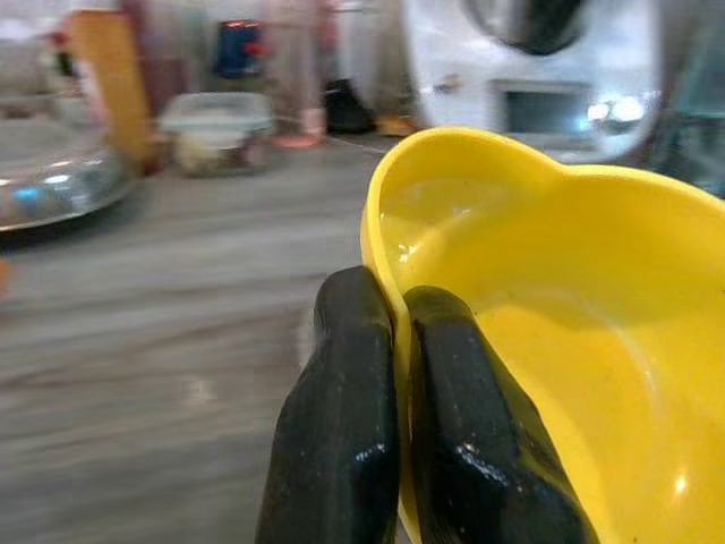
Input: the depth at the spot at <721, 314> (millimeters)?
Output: 126
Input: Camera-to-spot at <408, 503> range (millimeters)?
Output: 73
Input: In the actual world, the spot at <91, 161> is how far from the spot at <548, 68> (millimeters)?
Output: 496
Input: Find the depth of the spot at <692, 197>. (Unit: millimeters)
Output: 113
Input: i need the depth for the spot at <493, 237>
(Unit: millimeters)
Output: 141
